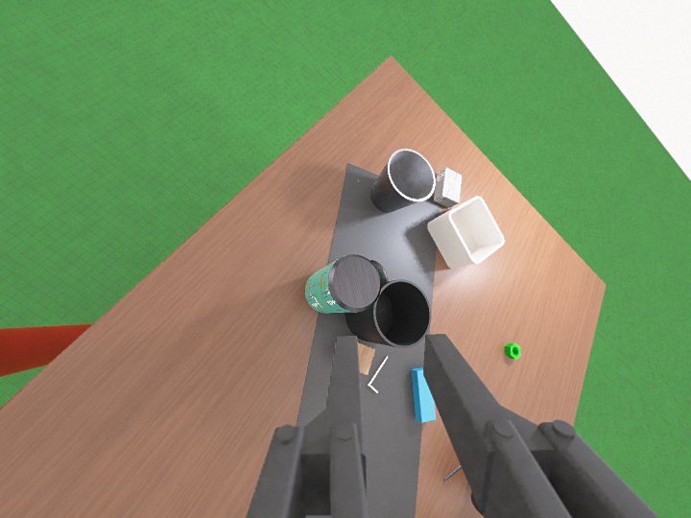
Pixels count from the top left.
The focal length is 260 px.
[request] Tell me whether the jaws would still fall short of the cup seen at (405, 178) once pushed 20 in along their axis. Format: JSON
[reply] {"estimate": false}
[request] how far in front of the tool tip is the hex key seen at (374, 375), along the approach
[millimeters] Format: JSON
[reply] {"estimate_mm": 244}
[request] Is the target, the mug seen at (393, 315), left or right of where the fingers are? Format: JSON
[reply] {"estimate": "right"}
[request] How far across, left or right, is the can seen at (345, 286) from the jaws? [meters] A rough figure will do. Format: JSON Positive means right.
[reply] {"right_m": -0.02}
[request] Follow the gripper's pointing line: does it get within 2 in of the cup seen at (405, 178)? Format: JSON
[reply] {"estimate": false}
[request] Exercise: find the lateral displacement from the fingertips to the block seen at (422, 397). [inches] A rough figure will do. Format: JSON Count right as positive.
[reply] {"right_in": 4}
